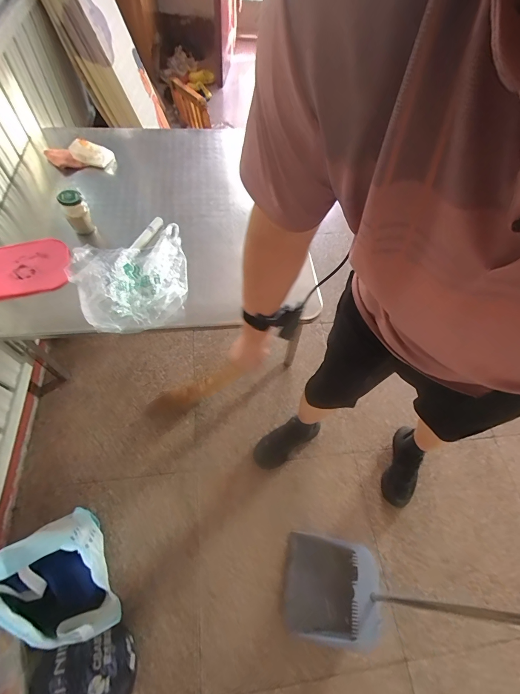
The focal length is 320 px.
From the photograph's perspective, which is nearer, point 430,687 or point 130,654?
point 130,654

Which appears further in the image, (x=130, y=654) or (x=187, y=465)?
(x=187, y=465)

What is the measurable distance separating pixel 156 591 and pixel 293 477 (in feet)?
1.75

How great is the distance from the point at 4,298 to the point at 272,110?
0.86m

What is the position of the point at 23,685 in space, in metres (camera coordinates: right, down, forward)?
(-0.518, 0.740, 0.693)

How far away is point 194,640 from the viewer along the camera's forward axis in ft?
2.95

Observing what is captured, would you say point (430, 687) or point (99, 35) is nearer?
point (430, 687)

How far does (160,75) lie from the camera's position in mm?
2199

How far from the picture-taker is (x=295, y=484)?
1111mm

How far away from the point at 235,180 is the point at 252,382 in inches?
30.06

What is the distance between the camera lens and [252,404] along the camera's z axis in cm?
127.0

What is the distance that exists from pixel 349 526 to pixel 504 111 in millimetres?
1157

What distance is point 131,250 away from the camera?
35.22 inches

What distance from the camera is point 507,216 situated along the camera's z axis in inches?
7.44

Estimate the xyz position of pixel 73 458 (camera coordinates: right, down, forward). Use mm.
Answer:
(-641, 382, 1088)

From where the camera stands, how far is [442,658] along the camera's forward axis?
92.1cm

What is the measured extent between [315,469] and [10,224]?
1.27 metres

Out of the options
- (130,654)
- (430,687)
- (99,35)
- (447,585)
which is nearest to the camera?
(130,654)

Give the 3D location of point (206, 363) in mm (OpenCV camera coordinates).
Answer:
(-222, 70, 1316)

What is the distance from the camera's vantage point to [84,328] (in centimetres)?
81.4

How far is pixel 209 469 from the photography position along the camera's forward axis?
3.626ft

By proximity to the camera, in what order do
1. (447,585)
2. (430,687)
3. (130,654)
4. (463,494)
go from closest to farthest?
1. (130,654)
2. (430,687)
3. (447,585)
4. (463,494)

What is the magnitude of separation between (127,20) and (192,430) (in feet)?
7.76
